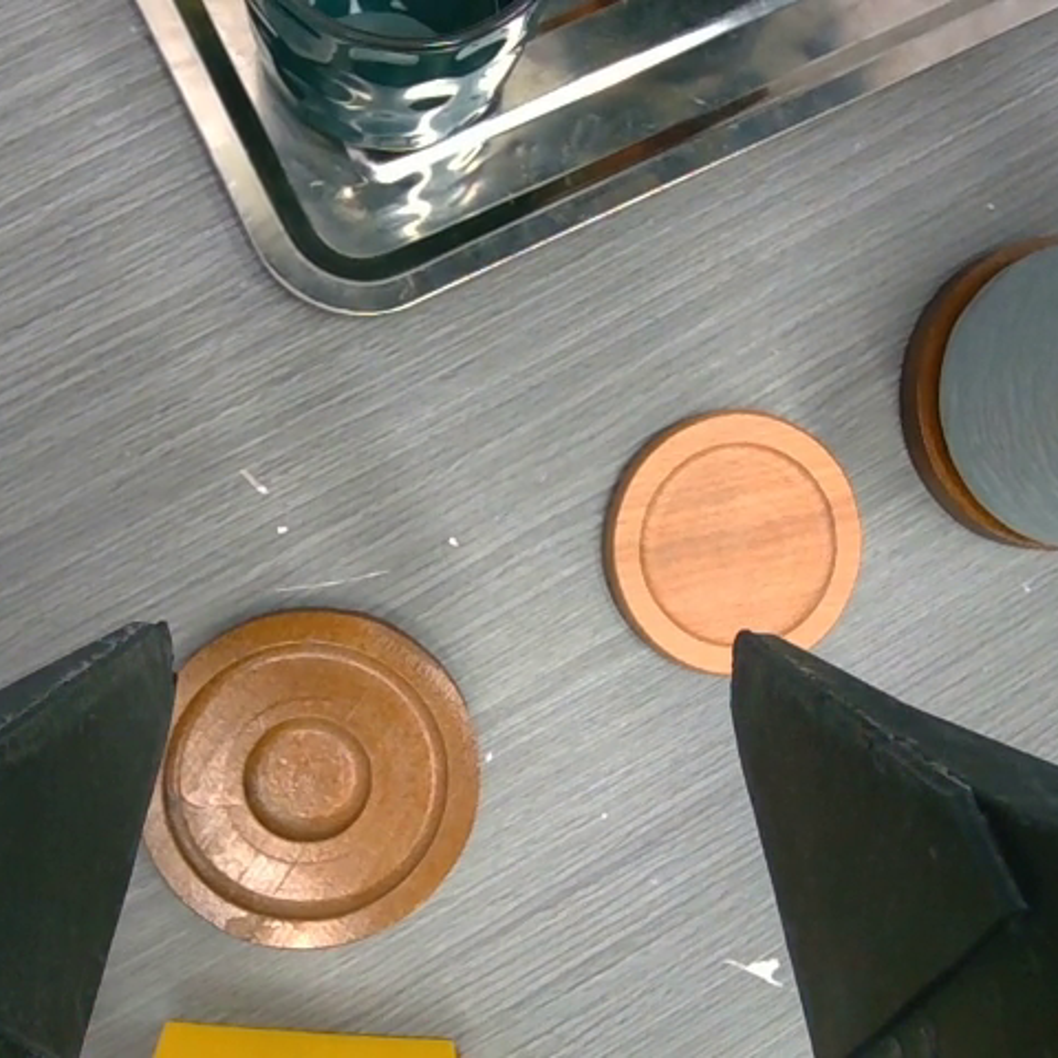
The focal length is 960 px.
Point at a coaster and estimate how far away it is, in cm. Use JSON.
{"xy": [311, 814], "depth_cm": 30.8}
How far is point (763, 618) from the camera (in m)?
0.33
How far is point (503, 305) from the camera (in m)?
0.32
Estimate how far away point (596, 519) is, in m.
0.32
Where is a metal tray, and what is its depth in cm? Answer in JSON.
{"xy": [655, 82], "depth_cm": 31.7}
